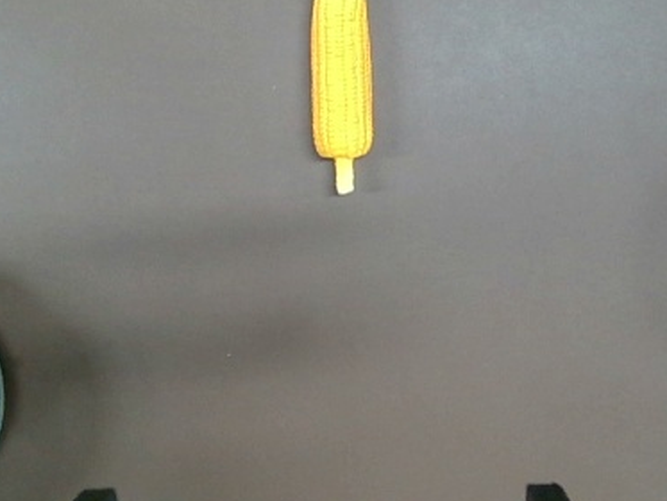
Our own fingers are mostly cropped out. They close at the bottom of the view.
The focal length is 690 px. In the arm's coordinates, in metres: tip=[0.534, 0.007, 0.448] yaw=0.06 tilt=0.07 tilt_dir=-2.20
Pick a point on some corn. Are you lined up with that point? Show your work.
Corn: at (340, 101)
Spot straight below the gripper: (374, 225)
Offset right in the image ≈ -0.025 m
Offset up in the image ≈ 0.106 m
Image right, in the arm's axes = (cos(yaw), sin(yaw)) = (cos(0.06), sin(0.06)) = (0.998, 0.060)
Image up, in the arm's axes = (-sin(yaw), cos(yaw)) = (-0.060, 0.998)
Move = offset right * image right + offset up * image up = -0.025 * (0.998, 0.060) + 0.106 * (-0.060, 0.998) = (-0.031, 0.104) m
New position = tip + move = (0.534, 0.007) + (-0.031, 0.104) = (0.503, 0.111) m
Distance to move = sqrt((-0.031)^2 + 0.104^2) = 0.109 m
Lined up (within 0.02 m)? 0.109 >= 0.02, so no
